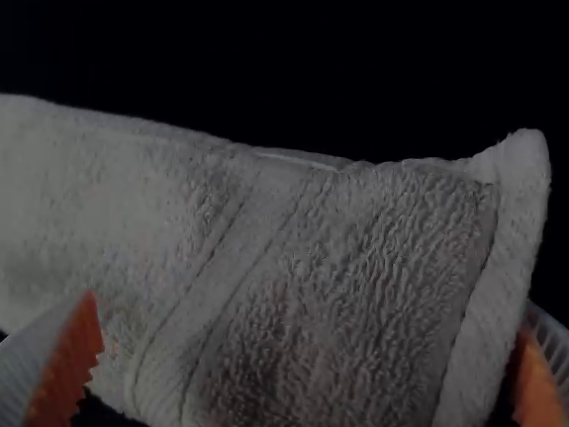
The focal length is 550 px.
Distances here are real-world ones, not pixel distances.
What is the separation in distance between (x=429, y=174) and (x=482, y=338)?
4.5cm

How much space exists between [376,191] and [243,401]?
0.065 m

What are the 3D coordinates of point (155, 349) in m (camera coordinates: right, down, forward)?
(-0.038, 0.041, 0.156)

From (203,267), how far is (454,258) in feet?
0.239

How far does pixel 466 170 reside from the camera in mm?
134

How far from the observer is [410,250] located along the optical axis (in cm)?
13.1

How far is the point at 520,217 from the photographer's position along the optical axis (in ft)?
0.391

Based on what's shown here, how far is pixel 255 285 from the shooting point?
0.483ft

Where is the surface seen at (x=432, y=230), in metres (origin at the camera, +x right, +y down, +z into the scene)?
(0.036, 0.004, 0.129)

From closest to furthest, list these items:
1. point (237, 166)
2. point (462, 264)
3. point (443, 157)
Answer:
point (462, 264) < point (443, 157) < point (237, 166)

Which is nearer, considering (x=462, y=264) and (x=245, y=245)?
(x=462, y=264)

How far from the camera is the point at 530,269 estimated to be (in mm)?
114

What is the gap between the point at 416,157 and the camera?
0.150 metres

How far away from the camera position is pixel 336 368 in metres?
0.129

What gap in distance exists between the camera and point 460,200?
0.129 metres

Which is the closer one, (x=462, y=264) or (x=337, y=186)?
(x=462, y=264)

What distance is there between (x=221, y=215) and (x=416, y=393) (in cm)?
7.9

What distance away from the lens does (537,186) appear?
118mm

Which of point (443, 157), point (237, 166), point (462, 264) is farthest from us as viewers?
point (237, 166)

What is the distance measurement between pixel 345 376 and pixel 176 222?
2.91 inches

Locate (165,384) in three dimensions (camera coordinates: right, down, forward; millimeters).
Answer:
(-35, 49, 149)

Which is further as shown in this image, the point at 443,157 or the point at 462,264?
the point at 443,157

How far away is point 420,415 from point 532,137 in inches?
2.89
